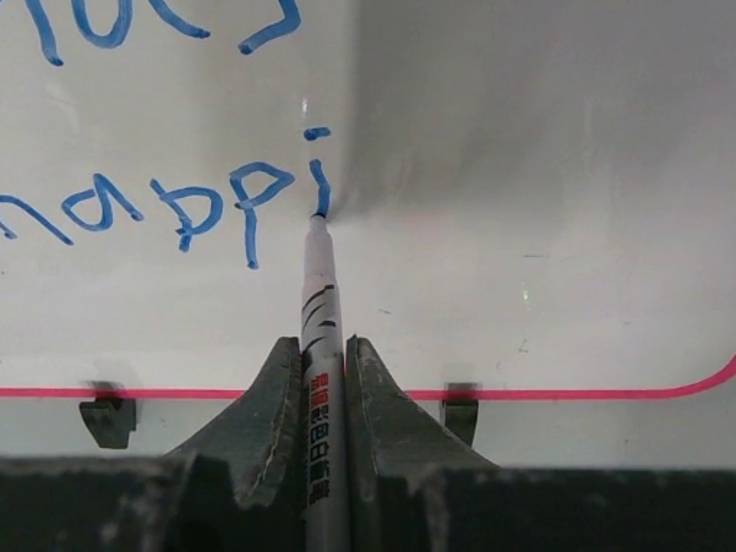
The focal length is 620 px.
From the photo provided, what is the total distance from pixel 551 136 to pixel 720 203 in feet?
0.186

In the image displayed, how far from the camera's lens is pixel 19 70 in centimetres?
14.9

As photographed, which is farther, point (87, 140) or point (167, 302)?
point (167, 302)

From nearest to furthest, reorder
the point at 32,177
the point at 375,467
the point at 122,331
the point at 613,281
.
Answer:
the point at 375,467 → the point at 32,177 → the point at 613,281 → the point at 122,331

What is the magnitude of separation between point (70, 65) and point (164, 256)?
7.0cm

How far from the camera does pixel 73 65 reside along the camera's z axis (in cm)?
14.9

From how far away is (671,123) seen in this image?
0.162 meters

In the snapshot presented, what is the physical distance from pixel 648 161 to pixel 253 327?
0.140m

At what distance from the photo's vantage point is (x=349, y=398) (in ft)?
0.343

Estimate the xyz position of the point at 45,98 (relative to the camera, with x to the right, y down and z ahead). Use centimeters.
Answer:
(-8.4, -4.6, 15.6)

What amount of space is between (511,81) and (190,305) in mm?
132

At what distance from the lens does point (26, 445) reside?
0.958ft

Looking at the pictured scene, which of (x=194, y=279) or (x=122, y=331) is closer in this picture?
(x=194, y=279)

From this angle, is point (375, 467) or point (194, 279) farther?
point (194, 279)

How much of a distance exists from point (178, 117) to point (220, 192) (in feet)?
0.088

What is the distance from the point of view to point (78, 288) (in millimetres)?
213

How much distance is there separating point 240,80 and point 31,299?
12.6 cm

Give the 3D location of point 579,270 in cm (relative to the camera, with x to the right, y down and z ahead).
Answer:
(6.8, -0.2, 20.4)

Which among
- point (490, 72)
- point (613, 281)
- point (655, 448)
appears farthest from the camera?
point (655, 448)

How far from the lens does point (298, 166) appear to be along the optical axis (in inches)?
6.80

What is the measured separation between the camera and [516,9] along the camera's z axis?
0.458ft

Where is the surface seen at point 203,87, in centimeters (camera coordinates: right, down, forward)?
(-4.1, -4.7, 15.4)

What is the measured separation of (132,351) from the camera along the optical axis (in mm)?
243
